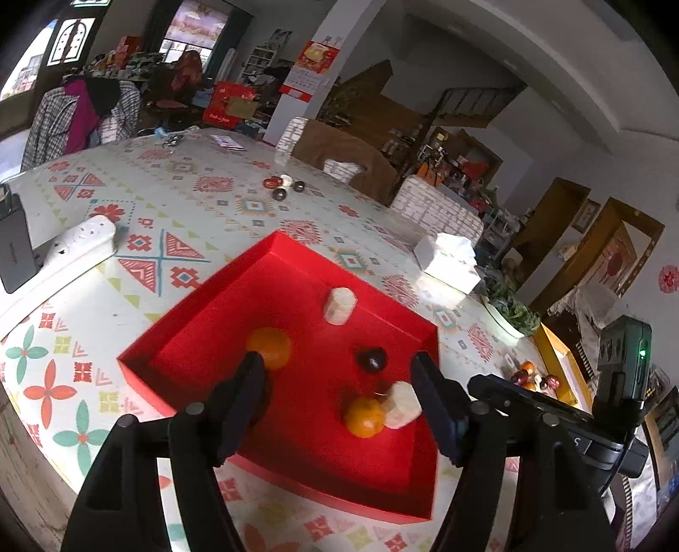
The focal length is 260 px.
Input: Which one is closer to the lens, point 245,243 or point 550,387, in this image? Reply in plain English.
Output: Measured from the camera, the closer of point 245,243 and point 550,387 is point 245,243.
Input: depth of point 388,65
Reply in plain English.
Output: Measured from the camera, point 388,65 is 326.2 centimeters away.
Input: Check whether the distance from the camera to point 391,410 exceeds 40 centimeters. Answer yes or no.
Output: No.
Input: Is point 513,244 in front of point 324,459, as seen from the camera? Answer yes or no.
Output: No.
